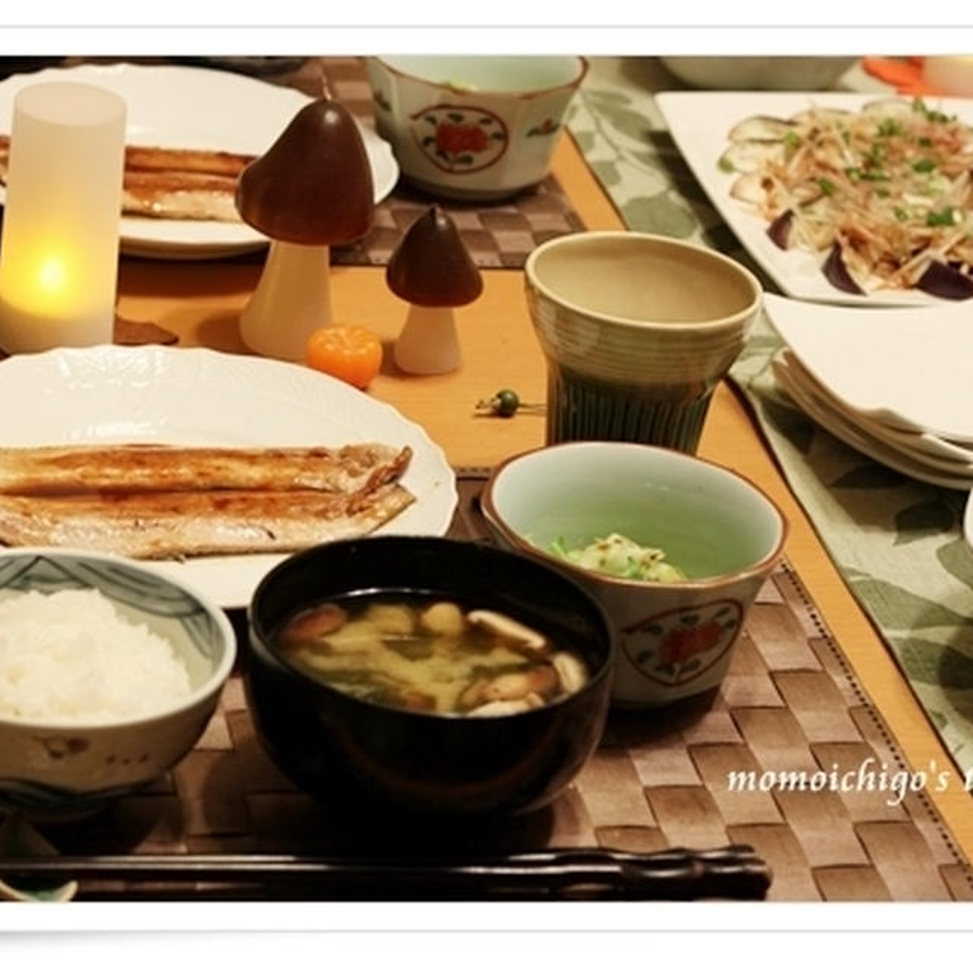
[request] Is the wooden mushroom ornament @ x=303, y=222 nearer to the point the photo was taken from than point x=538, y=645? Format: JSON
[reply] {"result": false}
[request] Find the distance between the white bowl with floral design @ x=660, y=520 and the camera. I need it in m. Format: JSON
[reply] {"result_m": 1.07}
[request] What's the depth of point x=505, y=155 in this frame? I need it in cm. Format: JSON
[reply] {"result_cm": 141}
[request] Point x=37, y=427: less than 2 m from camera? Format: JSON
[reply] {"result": true}
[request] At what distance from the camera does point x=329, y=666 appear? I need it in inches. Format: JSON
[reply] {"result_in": 38}
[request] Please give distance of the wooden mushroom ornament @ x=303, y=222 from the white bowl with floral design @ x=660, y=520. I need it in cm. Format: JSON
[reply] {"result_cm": 24}
